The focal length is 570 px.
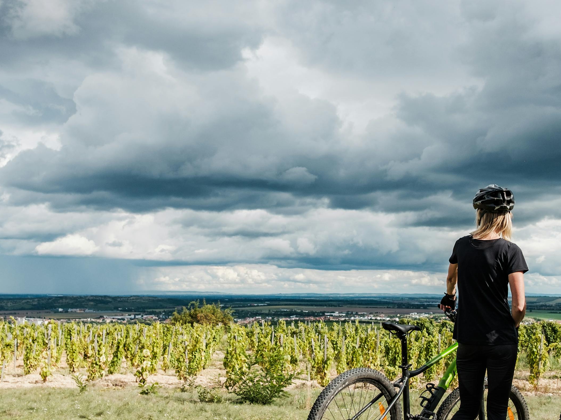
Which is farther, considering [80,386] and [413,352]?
[413,352]

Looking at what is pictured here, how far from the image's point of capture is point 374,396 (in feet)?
11.9

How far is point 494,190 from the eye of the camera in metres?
3.43

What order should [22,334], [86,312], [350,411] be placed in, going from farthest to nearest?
1. [86,312]
2. [22,334]
3. [350,411]

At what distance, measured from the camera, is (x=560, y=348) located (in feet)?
49.8

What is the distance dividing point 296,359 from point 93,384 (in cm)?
500

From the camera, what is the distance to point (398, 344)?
1402 centimetres

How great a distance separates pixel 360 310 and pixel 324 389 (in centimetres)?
7244

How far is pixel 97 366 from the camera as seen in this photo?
13927 mm

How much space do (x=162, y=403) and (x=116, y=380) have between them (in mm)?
5463

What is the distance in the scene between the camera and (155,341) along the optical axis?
15229 millimetres

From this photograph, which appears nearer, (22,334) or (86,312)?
(22,334)

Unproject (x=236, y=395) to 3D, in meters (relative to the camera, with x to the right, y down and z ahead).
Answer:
(-0.75, 3.26, 9.94)

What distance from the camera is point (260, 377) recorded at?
9.69 m

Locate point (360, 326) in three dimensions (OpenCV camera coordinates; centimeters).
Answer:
(261, 382, 1814)

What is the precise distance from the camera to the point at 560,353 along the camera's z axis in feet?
49.8

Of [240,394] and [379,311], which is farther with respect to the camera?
[379,311]

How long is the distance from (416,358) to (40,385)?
8938 mm

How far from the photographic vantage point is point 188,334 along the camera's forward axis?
677 inches

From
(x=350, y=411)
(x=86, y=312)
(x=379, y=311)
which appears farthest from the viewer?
(x=86, y=312)

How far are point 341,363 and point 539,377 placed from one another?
210 inches

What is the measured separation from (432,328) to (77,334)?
11459 millimetres

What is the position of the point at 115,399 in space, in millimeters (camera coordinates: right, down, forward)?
(-2628, 3075, 9376)
